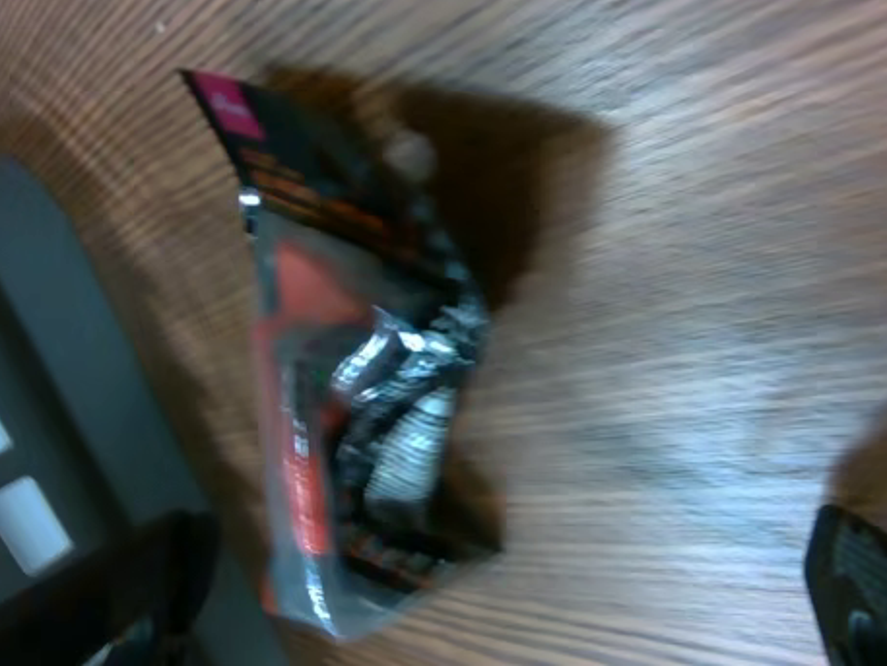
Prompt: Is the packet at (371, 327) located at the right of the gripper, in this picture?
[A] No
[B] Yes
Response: A

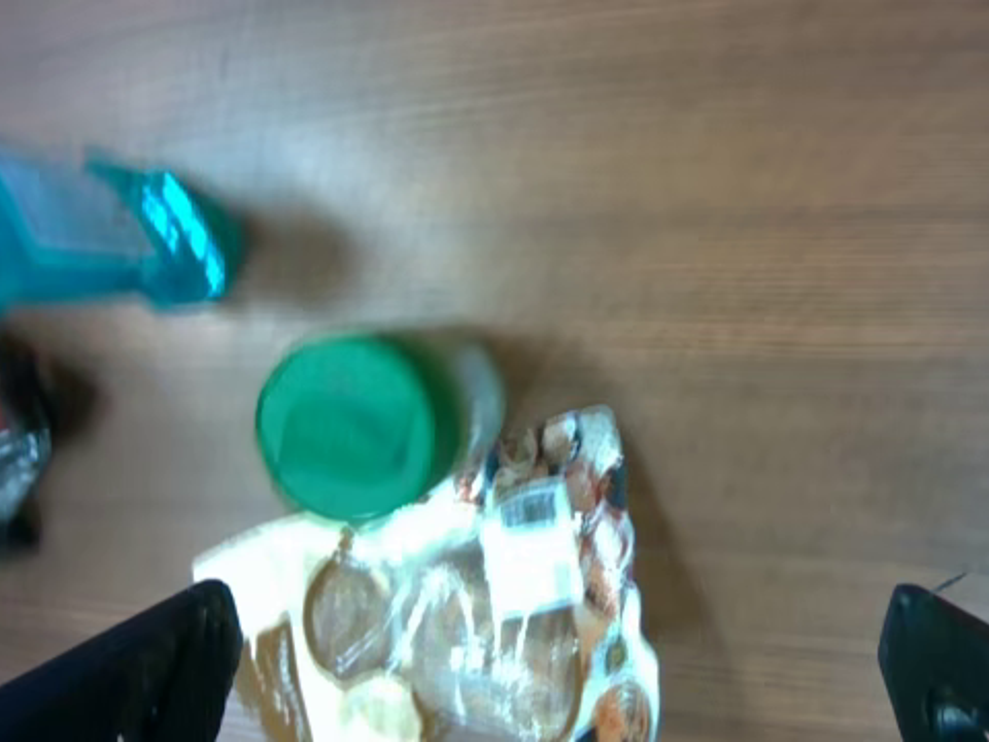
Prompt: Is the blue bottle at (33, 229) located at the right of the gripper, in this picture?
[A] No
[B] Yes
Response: A

